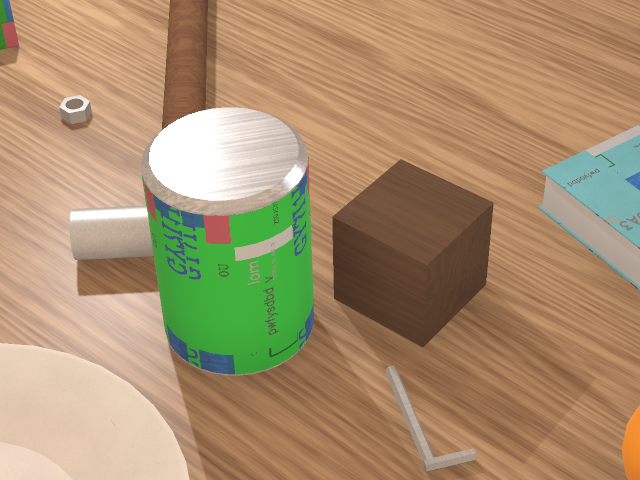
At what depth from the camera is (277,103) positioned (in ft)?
2.539

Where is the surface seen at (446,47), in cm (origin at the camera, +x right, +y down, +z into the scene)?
(8.1, -12.3, 81.4)

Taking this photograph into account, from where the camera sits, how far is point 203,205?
0.539 m

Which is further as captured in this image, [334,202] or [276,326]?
[334,202]

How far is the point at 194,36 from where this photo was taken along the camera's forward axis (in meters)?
0.787

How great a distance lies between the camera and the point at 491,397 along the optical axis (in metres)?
0.599

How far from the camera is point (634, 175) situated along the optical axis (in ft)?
2.216

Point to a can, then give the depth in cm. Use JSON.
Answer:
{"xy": [231, 238], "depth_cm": 54.8}

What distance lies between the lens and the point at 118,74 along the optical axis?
31.51 inches

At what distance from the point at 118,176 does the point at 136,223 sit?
0.248 feet

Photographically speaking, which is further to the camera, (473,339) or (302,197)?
(473,339)

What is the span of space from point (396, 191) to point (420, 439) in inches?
4.89

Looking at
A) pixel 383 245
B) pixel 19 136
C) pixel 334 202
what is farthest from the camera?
pixel 19 136

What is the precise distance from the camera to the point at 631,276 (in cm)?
65.2

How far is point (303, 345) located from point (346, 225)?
6.3 centimetres

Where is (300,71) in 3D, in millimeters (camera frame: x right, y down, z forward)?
(-12, -105, 798)

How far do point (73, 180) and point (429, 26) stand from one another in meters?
0.260

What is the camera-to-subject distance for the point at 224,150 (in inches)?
22.19

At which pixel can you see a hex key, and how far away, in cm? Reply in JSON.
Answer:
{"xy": [419, 432], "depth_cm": 57.7}
